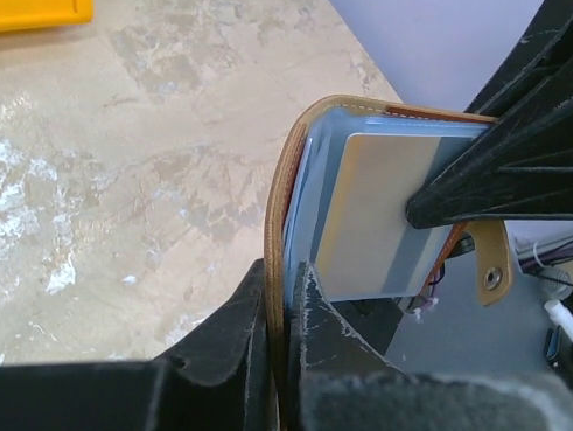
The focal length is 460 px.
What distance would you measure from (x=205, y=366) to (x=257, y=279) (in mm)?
53

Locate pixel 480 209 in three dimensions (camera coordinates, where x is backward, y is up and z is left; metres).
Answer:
(-0.174, 0.002, -0.076)

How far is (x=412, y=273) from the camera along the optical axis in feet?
0.656

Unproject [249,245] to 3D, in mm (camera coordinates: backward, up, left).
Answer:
(-436, -28, 35)

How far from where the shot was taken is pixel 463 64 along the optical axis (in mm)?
658

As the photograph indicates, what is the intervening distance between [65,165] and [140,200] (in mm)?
62

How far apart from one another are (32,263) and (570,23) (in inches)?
13.24

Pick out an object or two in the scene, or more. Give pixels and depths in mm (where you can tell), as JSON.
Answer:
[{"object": "tan-gold credit card", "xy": [374, 210], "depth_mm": 171}, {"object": "leather", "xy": [275, 193]}]

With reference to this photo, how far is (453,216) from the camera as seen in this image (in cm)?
17.3

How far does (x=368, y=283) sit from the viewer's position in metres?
0.198

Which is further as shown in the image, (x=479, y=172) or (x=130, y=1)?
(x=130, y=1)

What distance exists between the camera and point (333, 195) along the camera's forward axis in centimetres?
16.1

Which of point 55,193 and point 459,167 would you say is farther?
point 55,193

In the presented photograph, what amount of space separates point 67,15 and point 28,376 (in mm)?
406

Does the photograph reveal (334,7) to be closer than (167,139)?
No

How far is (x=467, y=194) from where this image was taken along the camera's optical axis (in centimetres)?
16.7

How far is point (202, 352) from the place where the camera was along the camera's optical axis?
79 millimetres

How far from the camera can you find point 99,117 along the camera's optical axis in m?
0.388
